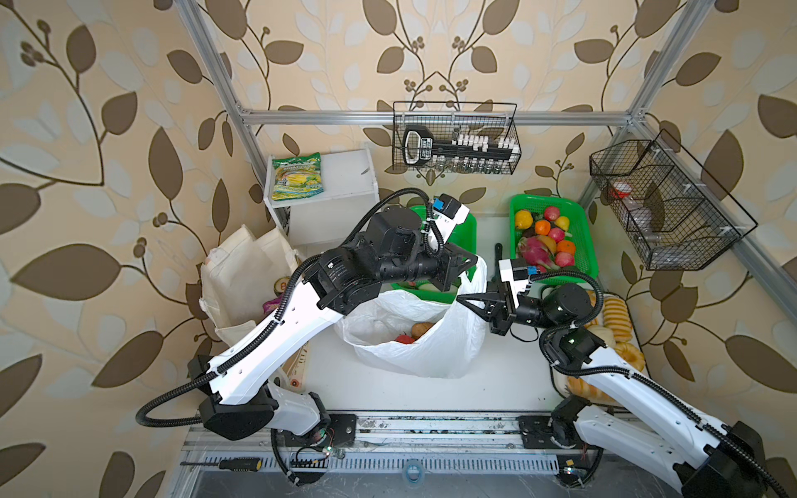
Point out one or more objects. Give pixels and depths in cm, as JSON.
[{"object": "orange fruit", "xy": [542, 227], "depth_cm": 110.6}, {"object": "yellow lemon", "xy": [524, 219], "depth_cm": 109.6}]
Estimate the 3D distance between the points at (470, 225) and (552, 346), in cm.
58.0
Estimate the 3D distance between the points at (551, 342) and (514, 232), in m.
0.560
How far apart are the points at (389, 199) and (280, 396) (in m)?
0.389
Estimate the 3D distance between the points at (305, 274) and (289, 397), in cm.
28.7
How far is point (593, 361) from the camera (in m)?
0.523
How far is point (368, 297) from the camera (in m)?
0.425
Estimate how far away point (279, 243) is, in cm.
78.8
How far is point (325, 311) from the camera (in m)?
0.392
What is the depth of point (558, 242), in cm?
107.1
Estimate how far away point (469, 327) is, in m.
0.646
